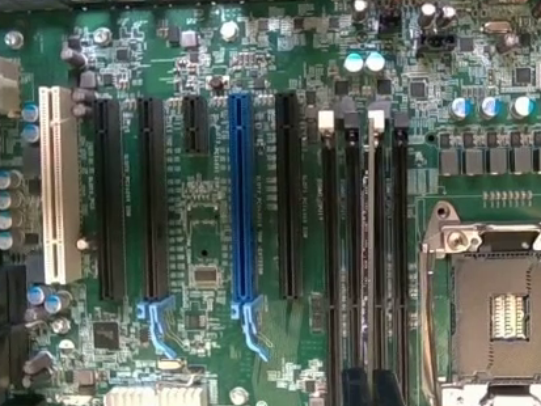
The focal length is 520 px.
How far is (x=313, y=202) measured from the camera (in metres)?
0.231

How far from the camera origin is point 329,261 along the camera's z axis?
0.229 metres

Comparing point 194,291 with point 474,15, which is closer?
point 474,15

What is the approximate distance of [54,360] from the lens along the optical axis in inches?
9.99

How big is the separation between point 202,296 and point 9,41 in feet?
0.481

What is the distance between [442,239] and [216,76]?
123mm

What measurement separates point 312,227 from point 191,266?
0.058m

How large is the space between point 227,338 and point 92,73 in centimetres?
13.5

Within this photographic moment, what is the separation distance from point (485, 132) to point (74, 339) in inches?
8.29

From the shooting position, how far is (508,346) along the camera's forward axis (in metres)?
0.218

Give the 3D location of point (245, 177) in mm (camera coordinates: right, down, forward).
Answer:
(-10, -11, 226)

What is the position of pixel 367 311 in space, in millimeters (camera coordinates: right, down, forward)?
(42, 47, 223)

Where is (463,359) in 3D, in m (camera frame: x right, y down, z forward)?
(0.085, 0.070, 0.222)

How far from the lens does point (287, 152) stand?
222 millimetres

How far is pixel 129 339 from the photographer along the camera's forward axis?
0.814 ft

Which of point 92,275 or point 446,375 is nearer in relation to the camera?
point 446,375

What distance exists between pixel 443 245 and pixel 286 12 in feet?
0.409

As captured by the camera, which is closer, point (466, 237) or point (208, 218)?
point (466, 237)

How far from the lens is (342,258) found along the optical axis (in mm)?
228

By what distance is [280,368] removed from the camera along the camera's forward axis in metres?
0.237

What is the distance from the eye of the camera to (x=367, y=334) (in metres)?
0.223
